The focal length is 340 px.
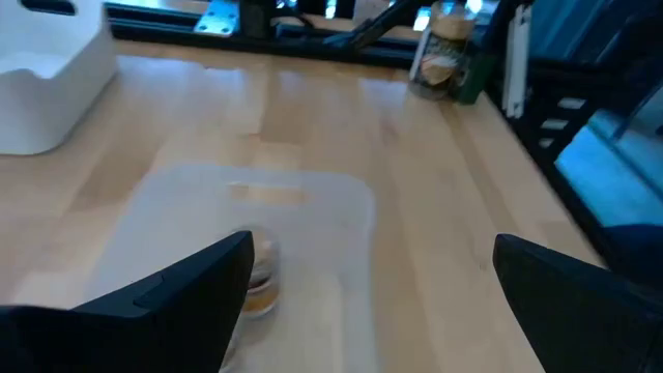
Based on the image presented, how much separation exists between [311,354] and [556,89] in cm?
57.4

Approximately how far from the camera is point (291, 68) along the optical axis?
47.5 cm

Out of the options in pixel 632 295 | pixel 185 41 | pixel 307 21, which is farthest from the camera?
pixel 307 21

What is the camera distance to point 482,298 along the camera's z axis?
267 millimetres

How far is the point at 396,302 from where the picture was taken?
0.254m

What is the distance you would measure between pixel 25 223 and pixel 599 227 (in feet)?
1.677

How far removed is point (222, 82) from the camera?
0.426m

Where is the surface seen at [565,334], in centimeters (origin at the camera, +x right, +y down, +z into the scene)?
(5.3, 3.3, 7.6)

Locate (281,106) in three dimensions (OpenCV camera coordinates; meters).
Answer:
(-0.065, -0.102, 0.408)

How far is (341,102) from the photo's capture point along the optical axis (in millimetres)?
436

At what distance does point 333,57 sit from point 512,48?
0.833 ft

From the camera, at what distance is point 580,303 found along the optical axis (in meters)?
0.071

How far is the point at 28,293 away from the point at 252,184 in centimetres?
16.4

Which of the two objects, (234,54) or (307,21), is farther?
(307,21)

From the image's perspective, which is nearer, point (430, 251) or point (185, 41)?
point (430, 251)

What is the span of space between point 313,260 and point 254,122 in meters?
0.187

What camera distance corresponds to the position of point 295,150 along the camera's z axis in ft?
1.167

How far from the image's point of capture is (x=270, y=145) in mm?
355

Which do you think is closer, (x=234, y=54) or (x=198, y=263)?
(x=198, y=263)

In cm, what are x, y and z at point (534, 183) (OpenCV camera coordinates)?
(22.6, -0.7, 37.8)

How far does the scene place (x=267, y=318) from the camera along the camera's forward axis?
0.759 feet

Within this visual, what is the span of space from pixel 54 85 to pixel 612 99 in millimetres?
775

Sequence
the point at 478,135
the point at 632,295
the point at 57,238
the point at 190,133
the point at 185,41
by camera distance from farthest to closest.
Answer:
the point at 185,41, the point at 478,135, the point at 190,133, the point at 57,238, the point at 632,295
